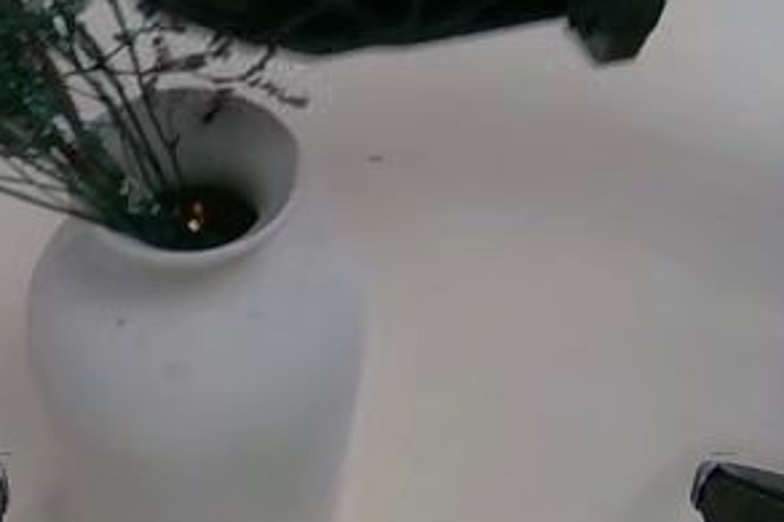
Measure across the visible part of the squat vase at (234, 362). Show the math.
Physical size: about 7.4 cm
Edges: (28, 341), (361, 376)
Size in pixels = sqrt((361 - 28)^2 + (376 - 341)^2) = 335 px
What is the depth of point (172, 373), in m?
0.208
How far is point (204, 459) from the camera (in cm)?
22.0
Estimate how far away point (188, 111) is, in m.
0.200
